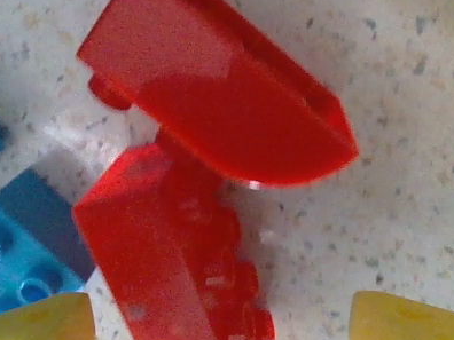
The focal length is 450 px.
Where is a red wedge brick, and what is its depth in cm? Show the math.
Position in the image: (212, 109)
Endpoints: (104, 9), (344, 165)
Size in pixels = √((344 − 104)² + (165 − 9)²) = 286 px
True size ≈ 4.7 cm
Depth = focal length × true size ÷ size in pixels = 450 × 4.7 ÷ 286 = 7.4 cm
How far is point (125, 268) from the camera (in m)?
0.091
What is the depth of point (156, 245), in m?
0.088
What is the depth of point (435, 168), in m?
0.105
